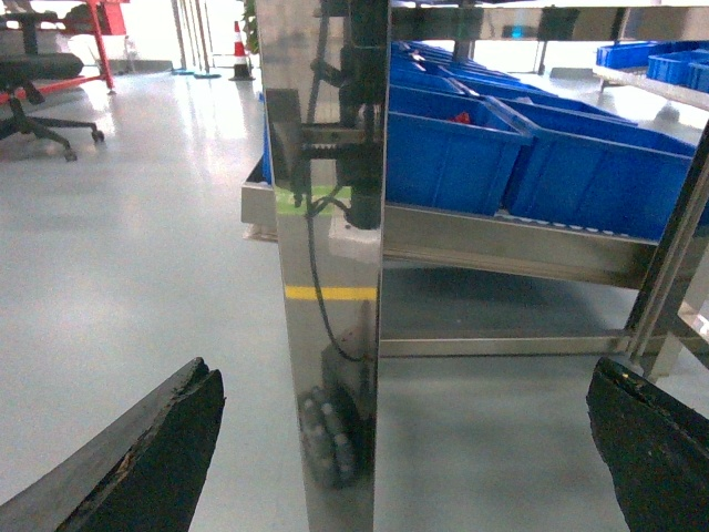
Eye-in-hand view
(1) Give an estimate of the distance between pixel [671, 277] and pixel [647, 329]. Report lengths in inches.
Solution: 5.0
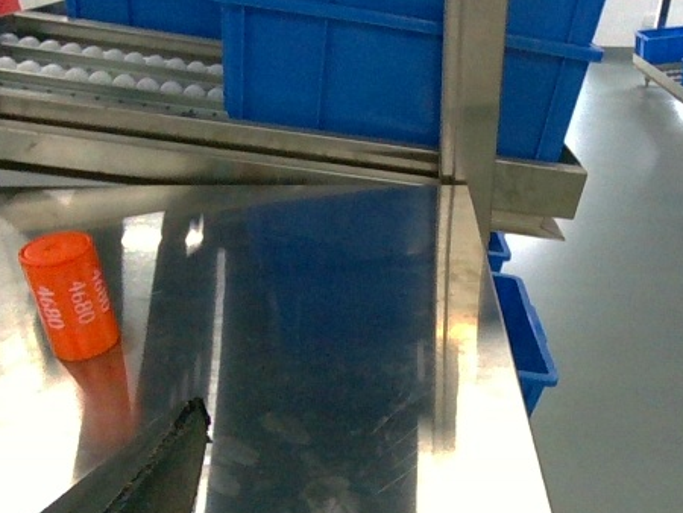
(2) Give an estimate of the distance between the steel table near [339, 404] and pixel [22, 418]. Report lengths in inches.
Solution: 8.1
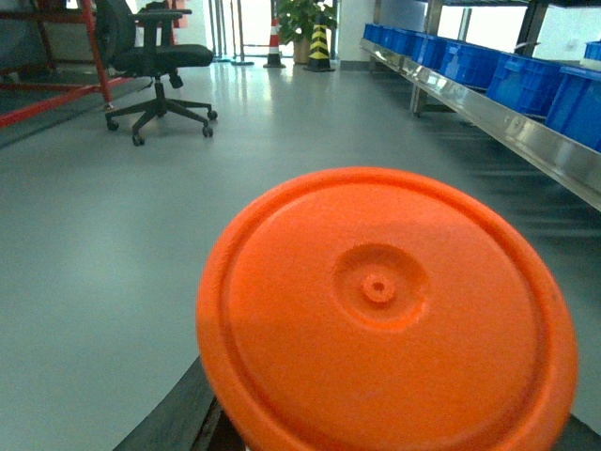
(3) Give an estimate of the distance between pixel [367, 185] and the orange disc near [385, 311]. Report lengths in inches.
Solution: 0.9
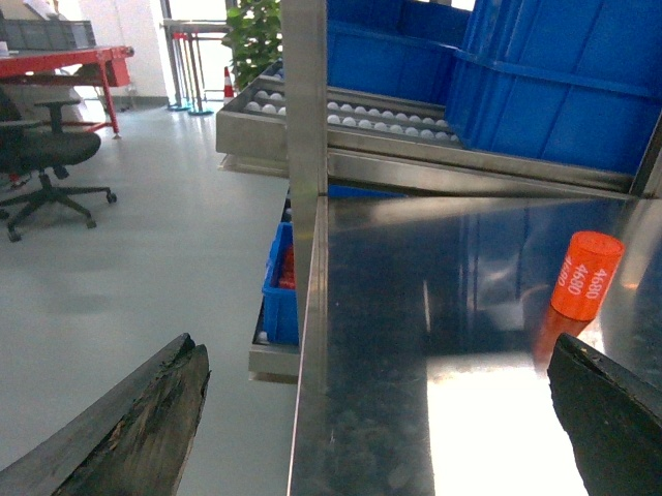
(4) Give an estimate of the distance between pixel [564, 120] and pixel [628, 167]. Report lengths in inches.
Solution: 6.7
